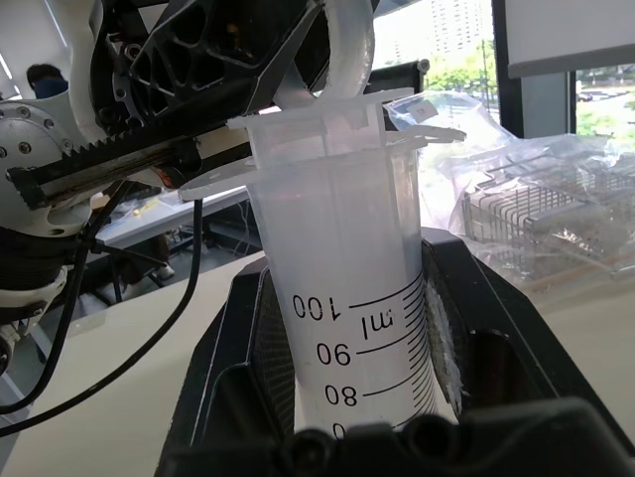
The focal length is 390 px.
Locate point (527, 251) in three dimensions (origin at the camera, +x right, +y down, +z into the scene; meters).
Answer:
(0.210, 0.013, 0.382)

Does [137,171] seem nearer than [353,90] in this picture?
No

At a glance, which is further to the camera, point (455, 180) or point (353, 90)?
point (455, 180)

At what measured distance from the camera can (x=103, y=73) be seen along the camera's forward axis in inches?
5.13

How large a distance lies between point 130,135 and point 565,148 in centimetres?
46.8

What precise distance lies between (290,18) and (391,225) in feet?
0.146

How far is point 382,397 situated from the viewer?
8.2 cm

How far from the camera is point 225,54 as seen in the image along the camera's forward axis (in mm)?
82

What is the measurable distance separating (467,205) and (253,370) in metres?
0.446

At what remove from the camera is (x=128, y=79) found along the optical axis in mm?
108

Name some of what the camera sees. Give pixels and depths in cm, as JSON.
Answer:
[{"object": "graduated barrel", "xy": [353, 297], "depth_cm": 7.4}]

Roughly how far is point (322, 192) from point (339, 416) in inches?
1.91

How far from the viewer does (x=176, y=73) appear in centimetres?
8.8

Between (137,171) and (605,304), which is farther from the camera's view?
(605,304)

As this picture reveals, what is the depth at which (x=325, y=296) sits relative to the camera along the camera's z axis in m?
0.075

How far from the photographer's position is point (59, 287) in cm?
23.6

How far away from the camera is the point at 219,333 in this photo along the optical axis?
68mm

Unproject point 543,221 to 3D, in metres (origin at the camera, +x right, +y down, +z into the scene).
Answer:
(0.225, -0.017, 0.381)
